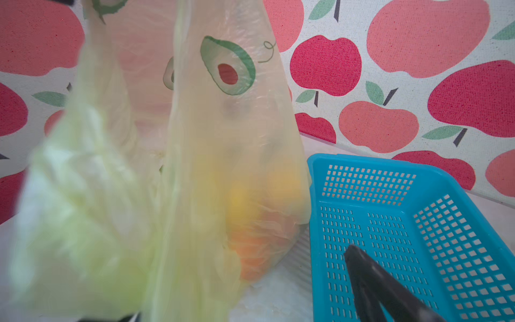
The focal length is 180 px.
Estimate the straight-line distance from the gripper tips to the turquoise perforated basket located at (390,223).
0.404 m

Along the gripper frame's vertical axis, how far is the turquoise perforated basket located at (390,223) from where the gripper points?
0.198 m down

